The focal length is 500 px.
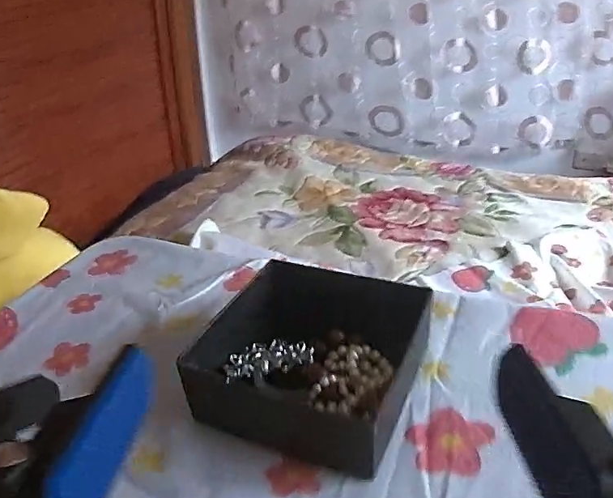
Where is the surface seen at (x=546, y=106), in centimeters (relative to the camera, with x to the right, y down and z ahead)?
(99.4, -58.3, 184.1)

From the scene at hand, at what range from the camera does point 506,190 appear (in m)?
1.237

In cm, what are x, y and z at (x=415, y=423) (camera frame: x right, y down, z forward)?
(7.0, 11.4, 30.6)

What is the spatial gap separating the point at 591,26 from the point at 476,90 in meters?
0.573

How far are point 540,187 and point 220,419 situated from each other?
1.194 metres

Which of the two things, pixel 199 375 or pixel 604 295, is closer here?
pixel 199 375

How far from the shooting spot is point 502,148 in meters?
2.002

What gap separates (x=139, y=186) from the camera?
1306 millimetres

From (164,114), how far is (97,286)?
3.287 ft

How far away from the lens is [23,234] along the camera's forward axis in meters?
0.717

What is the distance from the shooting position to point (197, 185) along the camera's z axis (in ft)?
4.295

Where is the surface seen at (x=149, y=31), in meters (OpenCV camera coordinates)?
(-0.434, -0.587, 1.222)

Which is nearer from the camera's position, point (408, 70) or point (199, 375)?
point (199, 375)

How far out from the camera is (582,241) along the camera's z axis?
38.82 inches

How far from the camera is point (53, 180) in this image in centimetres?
101.5

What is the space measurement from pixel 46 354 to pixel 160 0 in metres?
1.151

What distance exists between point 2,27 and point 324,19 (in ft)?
4.971

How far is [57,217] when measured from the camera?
104.3 cm

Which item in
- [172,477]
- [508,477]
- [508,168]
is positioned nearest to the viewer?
[508,477]

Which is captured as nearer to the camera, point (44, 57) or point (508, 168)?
point (44, 57)

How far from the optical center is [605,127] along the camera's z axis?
1759 millimetres

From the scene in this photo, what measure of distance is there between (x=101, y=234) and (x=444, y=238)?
807mm

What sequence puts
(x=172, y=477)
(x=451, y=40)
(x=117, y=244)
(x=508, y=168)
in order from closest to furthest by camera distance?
(x=172, y=477), (x=117, y=244), (x=451, y=40), (x=508, y=168)
